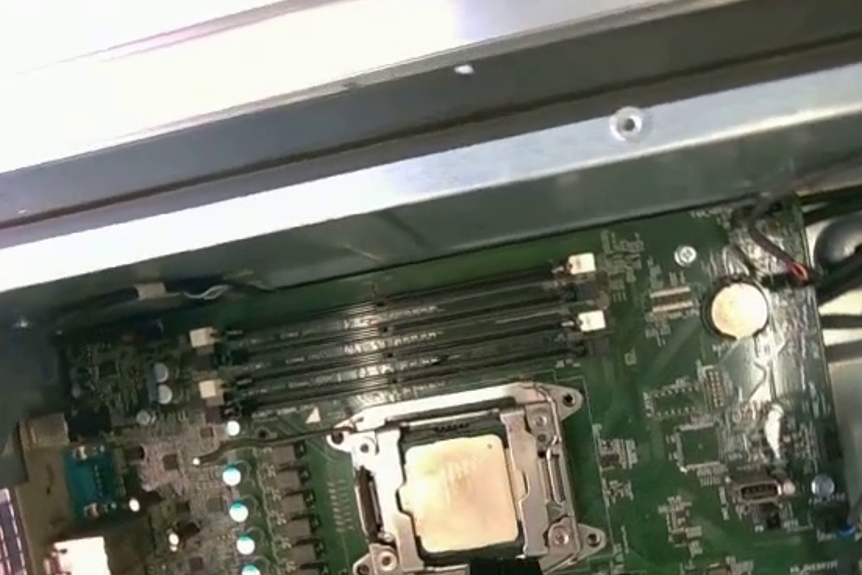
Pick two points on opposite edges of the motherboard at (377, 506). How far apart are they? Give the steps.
Actual size: about 30.3 cm
Opposite edges: (50, 553), (832, 441)
Size in pixels = sqrt((832 - 50)^2 + (553 - 441)^2) = 790 px
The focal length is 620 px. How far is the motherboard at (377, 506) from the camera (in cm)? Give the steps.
Distance from the camera = focal length * actual size / size in pixels = 620 * 30.3 / 790 = 23.8 cm
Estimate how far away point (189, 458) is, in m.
0.264
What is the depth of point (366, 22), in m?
0.267
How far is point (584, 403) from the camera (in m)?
0.243
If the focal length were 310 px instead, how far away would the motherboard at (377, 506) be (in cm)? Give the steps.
Distance from the camera = focal length * actual size / size in pixels = 310 * 30.3 / 790 = 11.9 cm
